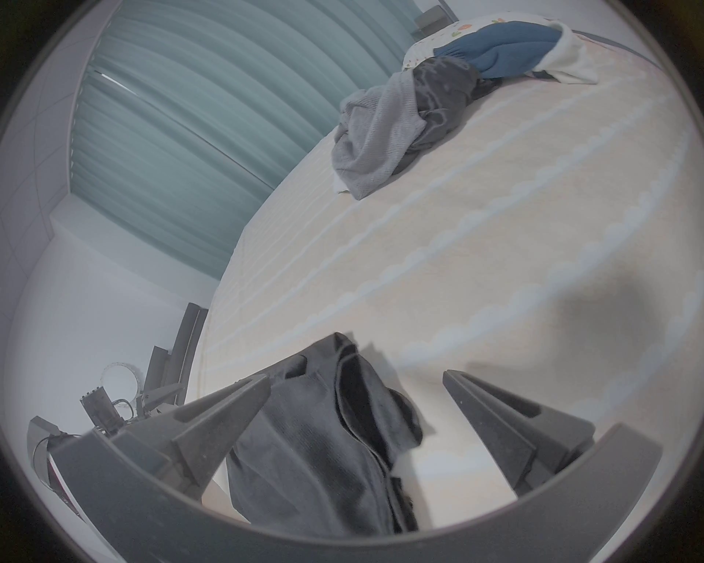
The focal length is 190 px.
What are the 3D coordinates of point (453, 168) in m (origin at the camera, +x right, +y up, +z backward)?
(0.114, 0.127, -0.179)

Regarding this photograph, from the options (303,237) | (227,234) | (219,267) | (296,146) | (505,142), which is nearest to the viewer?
(505,142)

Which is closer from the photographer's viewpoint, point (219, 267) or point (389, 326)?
point (389, 326)

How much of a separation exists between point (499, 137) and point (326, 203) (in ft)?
1.00

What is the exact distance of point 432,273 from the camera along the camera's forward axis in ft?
0.49

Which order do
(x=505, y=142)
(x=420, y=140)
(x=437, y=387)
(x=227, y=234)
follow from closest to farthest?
(x=437, y=387)
(x=505, y=142)
(x=420, y=140)
(x=227, y=234)

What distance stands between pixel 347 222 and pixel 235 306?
44.7cm

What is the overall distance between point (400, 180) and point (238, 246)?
1174 mm

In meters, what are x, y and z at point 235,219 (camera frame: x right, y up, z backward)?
(-1.131, 0.613, -1.625)

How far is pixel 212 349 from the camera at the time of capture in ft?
1.80

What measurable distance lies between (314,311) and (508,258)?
20.9 cm

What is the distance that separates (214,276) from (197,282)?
0.25 meters

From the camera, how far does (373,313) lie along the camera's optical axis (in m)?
0.17

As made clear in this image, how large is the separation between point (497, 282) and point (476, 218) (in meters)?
0.06

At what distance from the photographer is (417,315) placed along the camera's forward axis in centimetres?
14.4

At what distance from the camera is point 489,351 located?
0.10m

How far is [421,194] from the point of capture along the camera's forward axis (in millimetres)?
196

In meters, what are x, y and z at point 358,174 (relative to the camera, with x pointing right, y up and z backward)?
(0.009, 0.154, -0.251)

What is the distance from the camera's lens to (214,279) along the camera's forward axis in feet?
7.39

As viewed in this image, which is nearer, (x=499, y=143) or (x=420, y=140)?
(x=499, y=143)

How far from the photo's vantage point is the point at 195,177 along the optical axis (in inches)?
47.90

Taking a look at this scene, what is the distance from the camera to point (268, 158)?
1.23 metres

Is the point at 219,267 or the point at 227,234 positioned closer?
the point at 227,234
